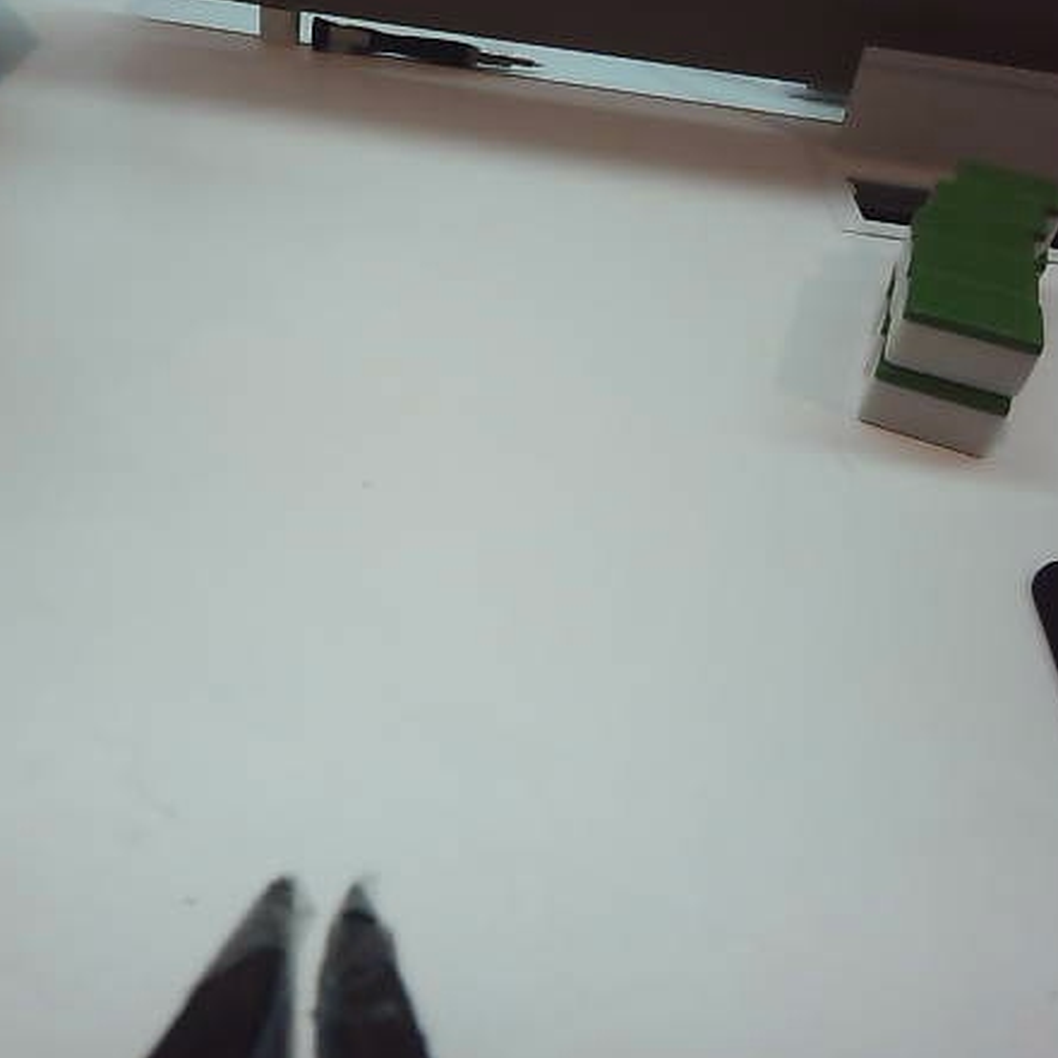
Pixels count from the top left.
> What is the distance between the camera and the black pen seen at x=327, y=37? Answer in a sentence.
The black pen seen at x=327, y=37 is at a depth of 25.2 inches.
